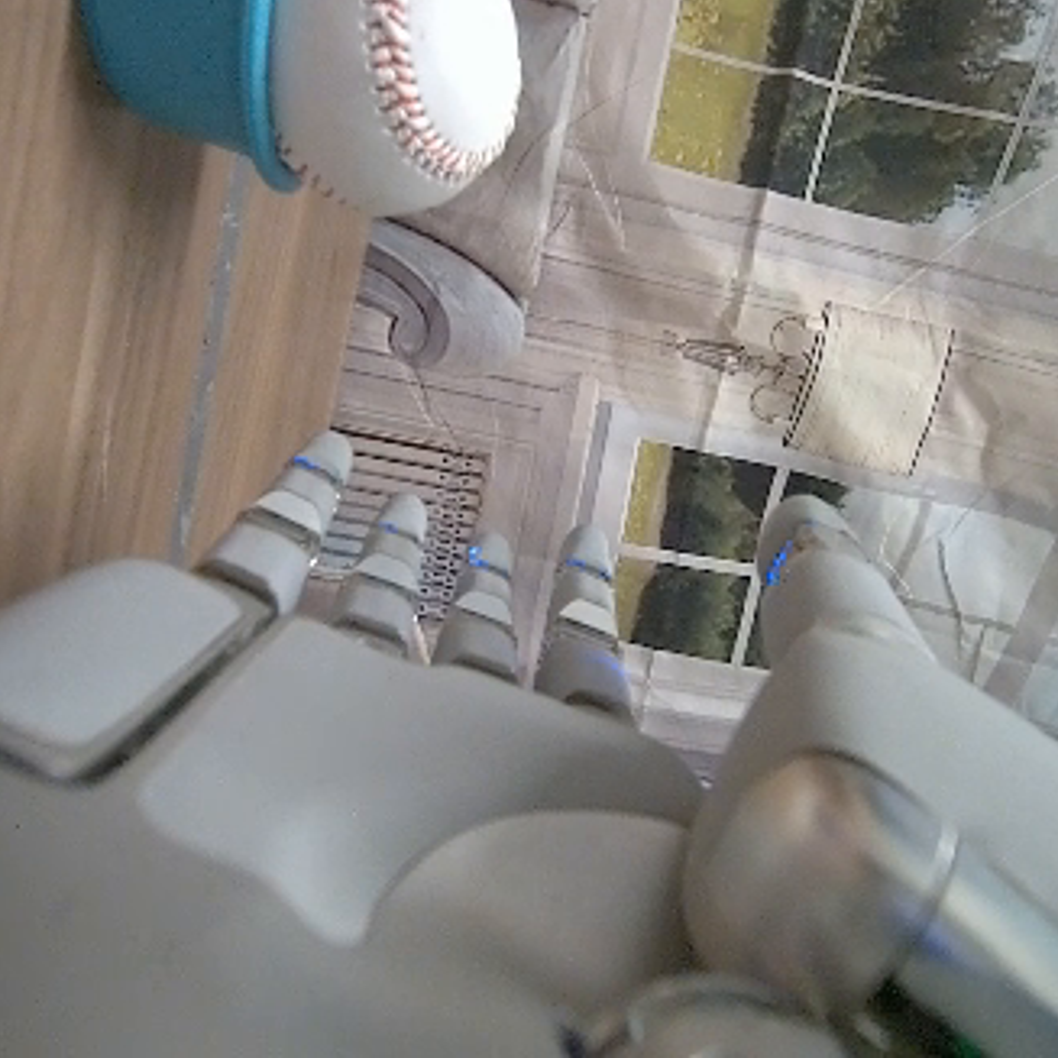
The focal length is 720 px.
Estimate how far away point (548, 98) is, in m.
0.53
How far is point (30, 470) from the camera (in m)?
0.18
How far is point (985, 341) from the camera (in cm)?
56.5
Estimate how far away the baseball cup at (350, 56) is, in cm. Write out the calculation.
True span ≈ 10.3 cm
Edge pixels: (88, 56), (519, 56)
Span in the image = 519 - 88 = 431 px
Depth = focal length × true span / span in the image = 720 × 10.3 / 431 = 17.2 cm
